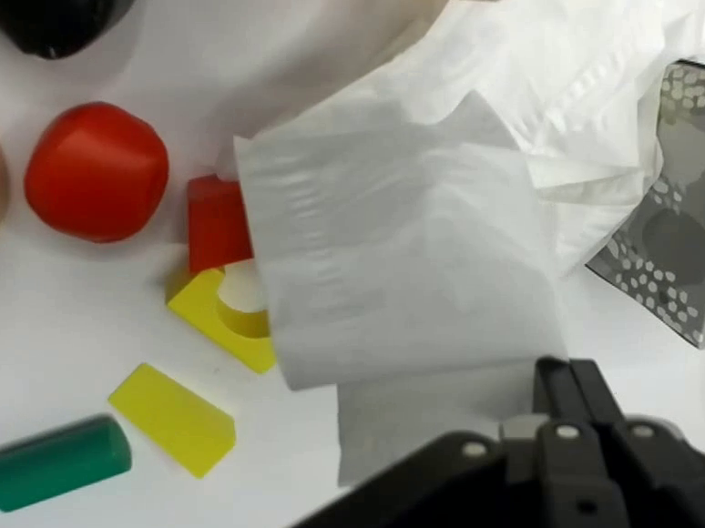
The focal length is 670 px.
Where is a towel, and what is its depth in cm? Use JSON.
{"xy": [402, 256], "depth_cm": 16.9}
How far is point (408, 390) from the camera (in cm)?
17.4
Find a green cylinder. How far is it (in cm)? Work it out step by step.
Location: (57, 462)
Edges: (45, 431), (66, 493)
Apparent size = √((66 - 45)² + (493 - 431)²) = 65 px
True size ≈ 3.5 cm
Depth = focal length · true size / apparent size = 670 · 3.5 / 65 = 36.1 cm
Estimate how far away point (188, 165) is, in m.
0.311
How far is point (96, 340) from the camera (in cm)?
33.2
